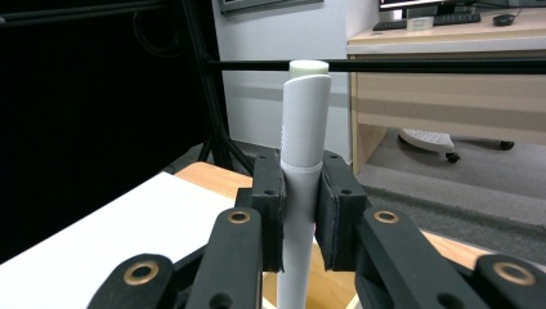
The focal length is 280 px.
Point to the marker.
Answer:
[300,179]

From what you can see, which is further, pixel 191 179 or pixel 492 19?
pixel 492 19

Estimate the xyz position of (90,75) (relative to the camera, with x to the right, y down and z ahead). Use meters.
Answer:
(-0.791, -0.344, 1.210)

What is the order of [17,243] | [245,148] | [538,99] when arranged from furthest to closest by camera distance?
1. [245,148]
2. [17,243]
3. [538,99]

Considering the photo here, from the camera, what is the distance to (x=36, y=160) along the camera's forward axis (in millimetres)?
1117

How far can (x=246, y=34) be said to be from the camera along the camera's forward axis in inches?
62.08

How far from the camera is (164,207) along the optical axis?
1.779 feet

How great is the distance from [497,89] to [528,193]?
605 mm

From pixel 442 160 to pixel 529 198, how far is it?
0.436 m

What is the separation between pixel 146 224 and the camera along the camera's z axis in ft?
1.651

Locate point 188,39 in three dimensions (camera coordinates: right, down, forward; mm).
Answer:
(-422, -580, 1407)

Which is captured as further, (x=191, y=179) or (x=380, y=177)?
(x=380, y=177)

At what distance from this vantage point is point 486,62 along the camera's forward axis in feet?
2.554

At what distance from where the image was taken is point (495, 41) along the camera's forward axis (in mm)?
970

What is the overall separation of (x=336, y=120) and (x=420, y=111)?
0.406 m

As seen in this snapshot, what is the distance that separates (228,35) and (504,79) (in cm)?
134.7

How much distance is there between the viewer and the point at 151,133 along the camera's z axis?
4.921 feet

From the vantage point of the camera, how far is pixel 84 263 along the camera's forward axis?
17.32 inches
